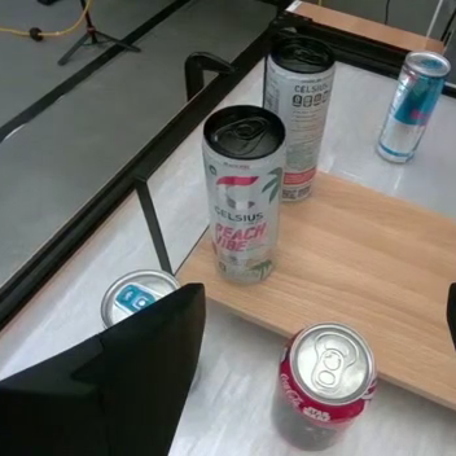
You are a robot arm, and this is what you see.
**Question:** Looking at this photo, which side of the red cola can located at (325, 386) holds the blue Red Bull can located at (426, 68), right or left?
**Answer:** right

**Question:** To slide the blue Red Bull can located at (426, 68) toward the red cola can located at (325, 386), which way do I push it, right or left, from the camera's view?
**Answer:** left

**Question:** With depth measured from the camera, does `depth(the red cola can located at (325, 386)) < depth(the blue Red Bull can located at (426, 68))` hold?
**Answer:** yes

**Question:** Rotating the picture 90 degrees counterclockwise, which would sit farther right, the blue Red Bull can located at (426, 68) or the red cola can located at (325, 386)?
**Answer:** the red cola can

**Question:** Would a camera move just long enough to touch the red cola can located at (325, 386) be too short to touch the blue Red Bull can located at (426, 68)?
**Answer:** yes

